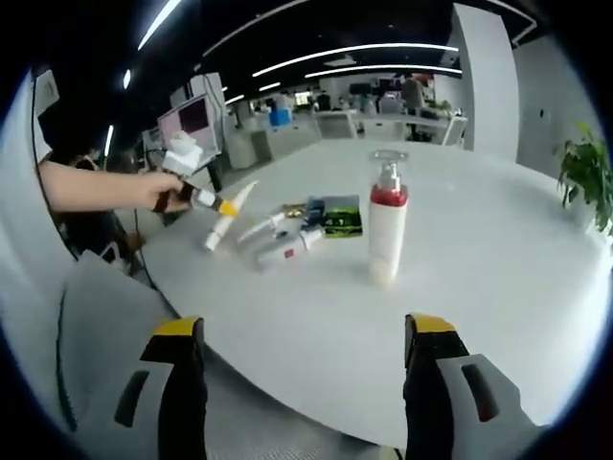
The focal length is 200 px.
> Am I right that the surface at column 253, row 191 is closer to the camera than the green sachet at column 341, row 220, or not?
no
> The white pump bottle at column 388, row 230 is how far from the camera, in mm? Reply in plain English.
The range from the camera to the white pump bottle at column 388, row 230 is 204 mm.
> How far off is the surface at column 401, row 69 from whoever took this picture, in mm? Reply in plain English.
The z-distance from the camera to the surface at column 401, row 69 is 3370 mm.
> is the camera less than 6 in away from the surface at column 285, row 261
no
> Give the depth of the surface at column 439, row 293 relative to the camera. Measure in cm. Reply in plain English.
In this image, the depth of the surface at column 439, row 293 is roughly 21.6 cm.
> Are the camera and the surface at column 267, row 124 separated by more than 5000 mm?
no
